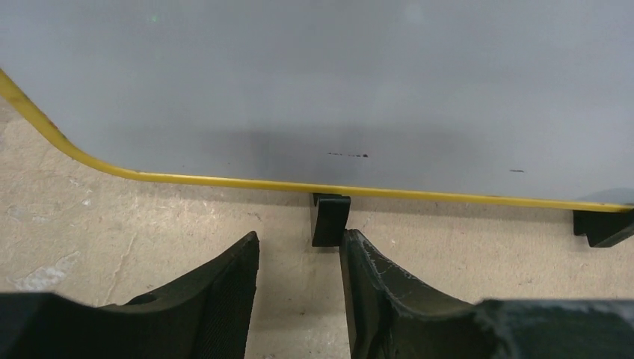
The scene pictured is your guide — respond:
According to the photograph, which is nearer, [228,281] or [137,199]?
[228,281]

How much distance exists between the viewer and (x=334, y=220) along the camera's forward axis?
0.460ft

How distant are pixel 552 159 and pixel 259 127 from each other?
10.0 centimetres

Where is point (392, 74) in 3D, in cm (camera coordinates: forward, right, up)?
(8.1, 1.8, 2.7)

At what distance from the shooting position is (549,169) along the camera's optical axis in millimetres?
115

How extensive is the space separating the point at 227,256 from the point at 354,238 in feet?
0.175

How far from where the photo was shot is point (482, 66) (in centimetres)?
7.8

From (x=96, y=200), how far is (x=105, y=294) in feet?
0.141

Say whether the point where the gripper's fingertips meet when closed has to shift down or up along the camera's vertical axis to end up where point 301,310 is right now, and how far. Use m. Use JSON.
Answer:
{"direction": "down", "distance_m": 0.039}

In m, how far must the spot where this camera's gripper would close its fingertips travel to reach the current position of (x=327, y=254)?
0.020

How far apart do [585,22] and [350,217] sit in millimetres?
116

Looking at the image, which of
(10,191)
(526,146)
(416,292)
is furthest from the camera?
(10,191)

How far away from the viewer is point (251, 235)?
13.8 cm

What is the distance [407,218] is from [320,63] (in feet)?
0.361

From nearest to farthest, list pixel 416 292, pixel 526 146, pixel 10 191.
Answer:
1. pixel 416 292
2. pixel 526 146
3. pixel 10 191

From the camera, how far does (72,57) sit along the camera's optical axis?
0.260 feet

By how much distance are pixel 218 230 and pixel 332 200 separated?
0.061m

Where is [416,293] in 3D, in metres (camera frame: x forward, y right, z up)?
(0.081, 0.024, -0.028)

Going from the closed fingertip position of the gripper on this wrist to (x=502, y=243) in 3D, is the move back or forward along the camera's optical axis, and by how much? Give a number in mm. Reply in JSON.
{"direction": "forward", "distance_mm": 25}

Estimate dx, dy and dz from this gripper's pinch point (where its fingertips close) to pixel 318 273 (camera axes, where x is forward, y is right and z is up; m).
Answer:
(0.011, 0.006, -0.021)

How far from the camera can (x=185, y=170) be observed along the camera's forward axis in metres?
0.121

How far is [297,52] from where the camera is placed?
76mm

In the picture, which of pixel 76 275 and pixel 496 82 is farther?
pixel 76 275

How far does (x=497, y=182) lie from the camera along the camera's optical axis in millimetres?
123

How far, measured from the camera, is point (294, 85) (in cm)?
8.5

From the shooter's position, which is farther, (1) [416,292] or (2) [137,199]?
(2) [137,199]

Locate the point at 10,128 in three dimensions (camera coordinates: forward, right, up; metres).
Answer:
(0.143, -0.140, 0.024)
